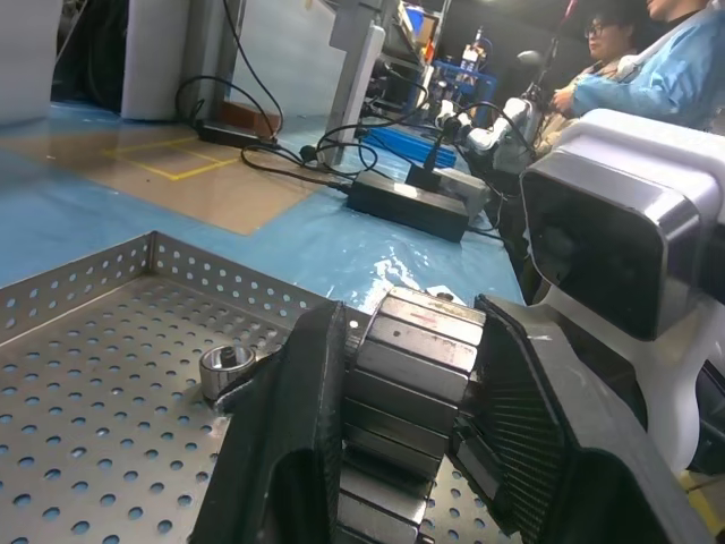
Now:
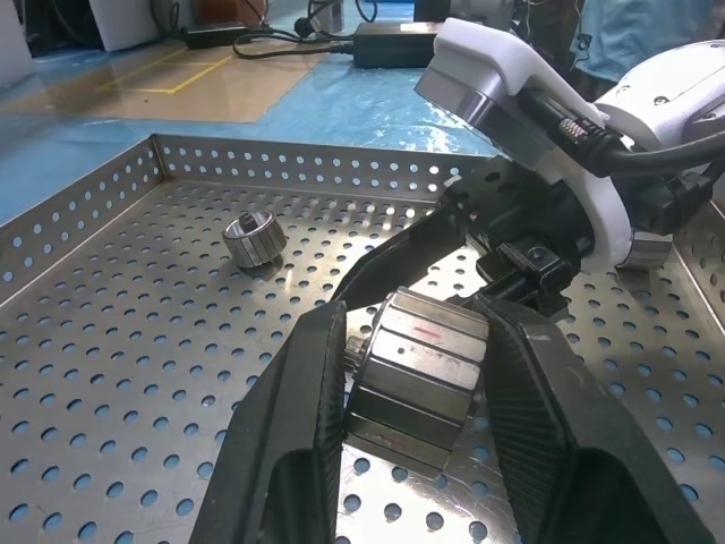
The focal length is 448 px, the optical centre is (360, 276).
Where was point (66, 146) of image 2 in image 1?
[55, 205]
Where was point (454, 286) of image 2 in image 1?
hidden
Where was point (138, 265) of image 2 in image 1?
[100, 365]
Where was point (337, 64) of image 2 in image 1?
[331, 198]
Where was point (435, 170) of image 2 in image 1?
hidden
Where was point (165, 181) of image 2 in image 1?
[148, 275]
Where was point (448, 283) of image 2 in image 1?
hidden
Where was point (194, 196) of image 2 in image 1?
[173, 300]
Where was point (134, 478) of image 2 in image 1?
out of view
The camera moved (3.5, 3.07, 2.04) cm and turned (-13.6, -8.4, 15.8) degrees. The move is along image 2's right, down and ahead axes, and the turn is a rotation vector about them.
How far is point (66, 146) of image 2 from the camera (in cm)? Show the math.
Same point in image 1: (55, 205)
Lens distortion: small
With the camera's turn undone = (55, 205) rotated by (13.6, 8.4, -15.8) degrees = (111, 178)
Shift in x = 111 − 66 = 45 px
Pixels from centre = 111 − 360 = -249 px
Depth = (focal length × move right − pixels from centre × move ahead) / shift = (448 × 3.5 − (-249) × 2.04) / 45 = (1568 − (-507.96)) / 45 = 2075.96 / 45 = 46.1 cm
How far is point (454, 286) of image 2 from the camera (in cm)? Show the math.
Same point in image 1: hidden, so can't triangulate
Depth by eye ≈ 26.1 cm
